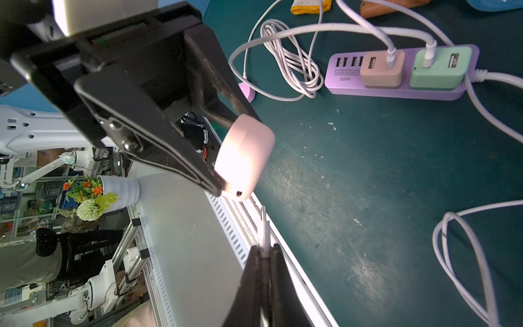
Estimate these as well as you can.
Suppose another picture is butted against this photo's left edge. Is the power strip near (344,78) nearer that shared border than the opposite edge?
(A) no (B) yes
A
Suppose one were moved onto the camera's line of sight to the other, both keeping their distances. Which of the power strip near (344,78) or the white plug near (263,223) would be blocked?
(A) the power strip (B) the white plug
A
If a laser pointer held at the white plug near (263,223) put its dot on the power strip near (344,78), in which direction across the image was it shining, left or right?
(A) left (B) right
B
Does reaching the white plug near (263,223) with the camera take a longer move than reaching the power strip near (344,78)?
(A) yes (B) no
B
